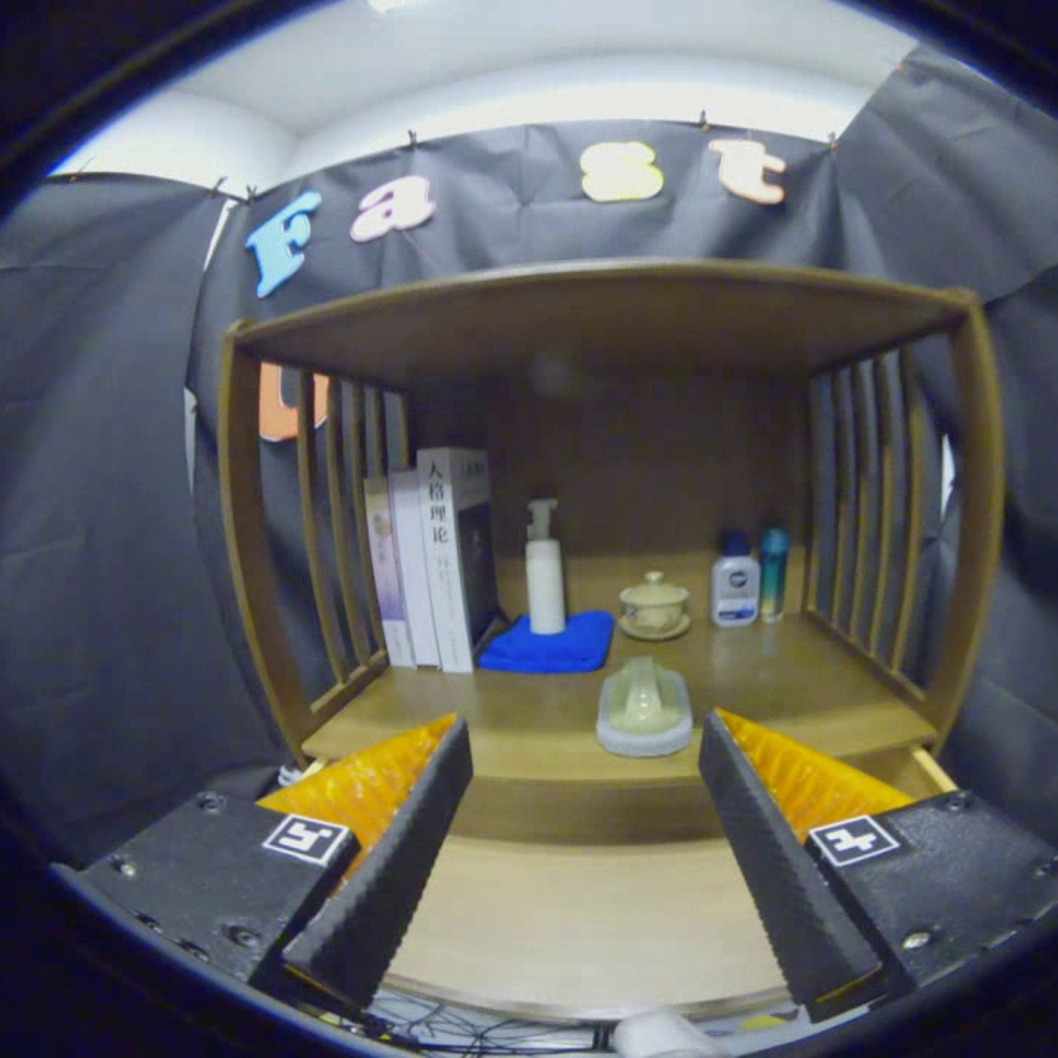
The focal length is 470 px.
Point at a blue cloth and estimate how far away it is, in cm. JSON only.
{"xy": [572, 651], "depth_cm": 49.7}
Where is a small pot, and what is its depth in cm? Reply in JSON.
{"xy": [650, 600], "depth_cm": 54.2}
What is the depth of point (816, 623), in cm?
55.9
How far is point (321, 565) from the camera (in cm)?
39.3
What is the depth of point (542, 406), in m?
0.581
